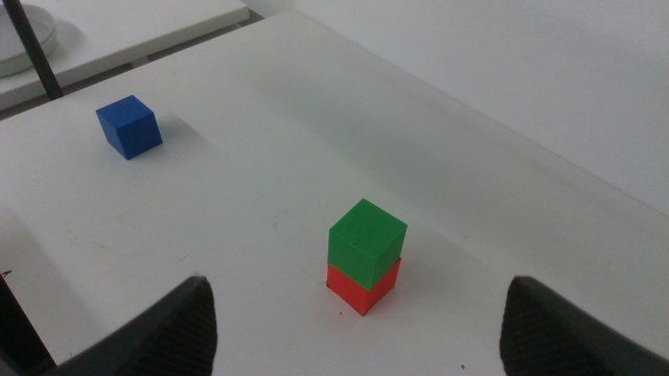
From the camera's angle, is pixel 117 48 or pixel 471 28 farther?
pixel 117 48

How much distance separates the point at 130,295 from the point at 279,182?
21.0cm

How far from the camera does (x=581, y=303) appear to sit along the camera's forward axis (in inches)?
19.46

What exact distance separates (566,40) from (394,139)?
237 millimetres

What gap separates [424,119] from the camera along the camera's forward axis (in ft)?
2.254

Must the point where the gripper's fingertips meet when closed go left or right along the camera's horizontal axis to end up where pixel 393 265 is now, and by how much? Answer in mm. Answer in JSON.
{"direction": "right", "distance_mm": 49}

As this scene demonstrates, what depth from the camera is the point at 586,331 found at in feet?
0.289

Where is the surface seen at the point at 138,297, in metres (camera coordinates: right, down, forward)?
(-0.195, 0.110, 0.472)

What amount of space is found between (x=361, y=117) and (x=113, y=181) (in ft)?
1.107

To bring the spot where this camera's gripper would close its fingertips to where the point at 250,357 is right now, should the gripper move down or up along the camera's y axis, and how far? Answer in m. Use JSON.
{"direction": "down", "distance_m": 0.124}

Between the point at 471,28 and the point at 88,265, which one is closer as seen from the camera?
the point at 88,265

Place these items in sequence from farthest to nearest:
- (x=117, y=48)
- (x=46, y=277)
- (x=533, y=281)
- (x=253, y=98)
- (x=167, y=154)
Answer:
(x=117, y=48) > (x=253, y=98) > (x=167, y=154) > (x=46, y=277) > (x=533, y=281)

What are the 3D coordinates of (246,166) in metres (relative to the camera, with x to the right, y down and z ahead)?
(-0.113, -0.026, 0.604)

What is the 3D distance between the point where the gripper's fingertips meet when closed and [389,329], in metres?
0.358

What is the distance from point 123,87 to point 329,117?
310 mm

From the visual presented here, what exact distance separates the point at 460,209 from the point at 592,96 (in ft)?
0.677

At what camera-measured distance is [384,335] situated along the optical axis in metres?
0.453

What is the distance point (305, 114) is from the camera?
2.231 ft

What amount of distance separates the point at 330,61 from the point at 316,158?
0.757ft

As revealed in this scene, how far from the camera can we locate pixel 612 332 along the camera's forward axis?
89 millimetres

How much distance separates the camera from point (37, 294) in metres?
0.472

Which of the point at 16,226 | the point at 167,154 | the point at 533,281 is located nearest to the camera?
the point at 533,281

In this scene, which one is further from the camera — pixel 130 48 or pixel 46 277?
pixel 130 48

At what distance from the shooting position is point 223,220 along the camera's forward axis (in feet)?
1.776

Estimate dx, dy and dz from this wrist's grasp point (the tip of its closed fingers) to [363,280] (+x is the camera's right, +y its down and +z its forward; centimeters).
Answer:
(1.9, 5.3, 30.8)

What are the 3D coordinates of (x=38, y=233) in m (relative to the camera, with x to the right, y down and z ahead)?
(-0.326, 0.051, 0.522)

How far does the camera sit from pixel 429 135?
2.179ft
